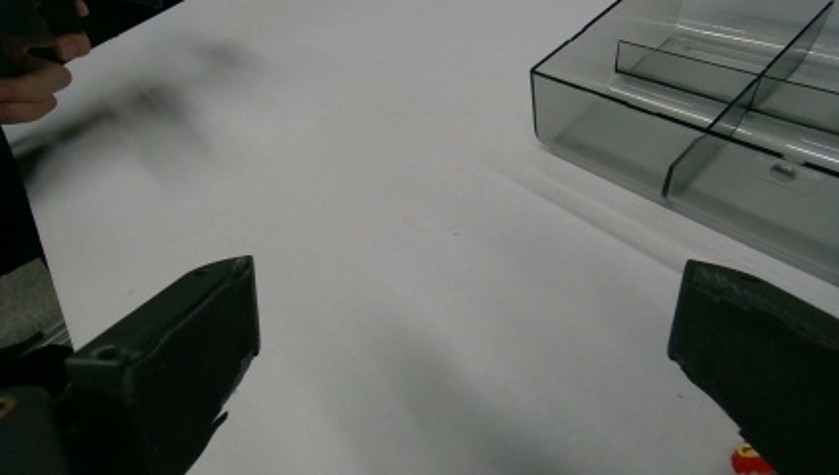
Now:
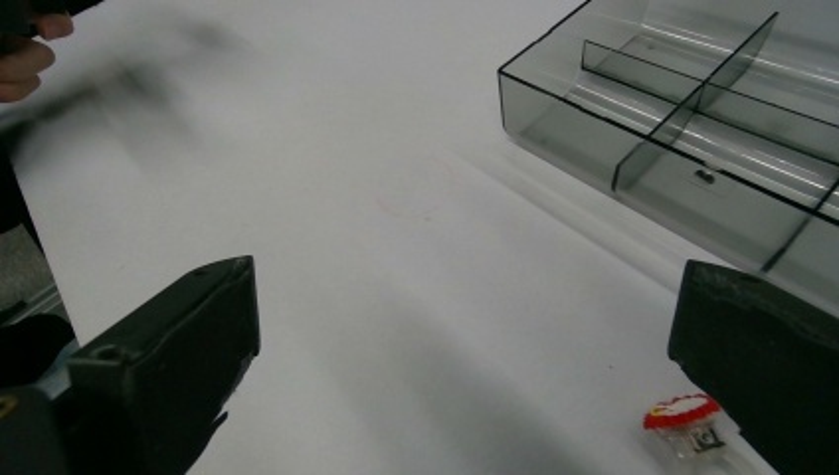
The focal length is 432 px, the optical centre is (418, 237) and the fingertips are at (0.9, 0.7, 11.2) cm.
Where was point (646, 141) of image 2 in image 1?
[706, 135]
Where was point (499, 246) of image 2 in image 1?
[537, 261]
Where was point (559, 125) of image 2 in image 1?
[597, 128]
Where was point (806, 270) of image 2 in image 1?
out of view
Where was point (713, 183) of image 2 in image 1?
[795, 178]
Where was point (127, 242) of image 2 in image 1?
[138, 262]
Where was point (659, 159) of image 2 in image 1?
[716, 159]
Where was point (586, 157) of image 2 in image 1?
[628, 162]
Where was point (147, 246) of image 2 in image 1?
[158, 265]
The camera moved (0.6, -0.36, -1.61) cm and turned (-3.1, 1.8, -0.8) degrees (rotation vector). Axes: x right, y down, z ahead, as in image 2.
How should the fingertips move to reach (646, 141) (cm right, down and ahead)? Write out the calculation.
Same point in image 1: (706, 135)
Lens distortion: small
Without the rotation = (706, 135) rotated by (3.1, -1.8, 0.8) degrees = (692, 116)
Disparity in x = 692 - 646 = 46 px
Pixels from centre = 692 - 418 = 274 px
Depth = (focal length × move right - pixels from centre × move ahead) / disparity = (432 × 0.6 - 274 × (-1.61)) / 46 = (259.2 - (-441.14)) / 46 = 700.34 / 46 = 15.2 cm
Right of the camera = (x - centre x) × depth / focal length = (646 - 418) × 15.2 / 432 = 8.0 cm
Down from the camera = (y - centre y) × depth / focal length = (141 - 237) × 15.2 / 432 = -3.4 cm
Offset = (right, down, depth) - fingertips = (8.0, -3.4, 15.2) - (0.9, 0.7, 11.2) = (7.1, -4.1, 4.0) cm
Is that point where the fingertips would close? no
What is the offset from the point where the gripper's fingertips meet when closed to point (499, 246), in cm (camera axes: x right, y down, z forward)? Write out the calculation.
Same point in image 1: (537, 261)
Lens distortion: small
Without the rotation = (537, 261) rotated by (3.1, -1.8, 0.8) degrees = (522, 239)
Disparity in x = 522 - 499 = 23 px
Pixels from centre = 522 - 418 = 104 px
Depth = (focal length × move right - pixels from centre × move ahead) / disparity = (432 × 0.6 - 104 × (-1.61)) / 23 = (259.2 - (-167.44)) / 23 = 426.64 / 23 = 18.5 cm
Right of the camera = (x - centre x) × depth / focal length = (499 - 418) × 18.5 / 432 = 3.5 cm
Down from the camera = (y - centre y) × depth / focal length = (246 - 237) × 18.5 / 432 = 0.4 cm
Offset = (right, down, depth) - fingertips = (3.5, 0.4, 18.5) - (0.9, 0.7, 11.2) = (2.6, -0.3, 7.3) cm
Is that point where the fingertips would close? no
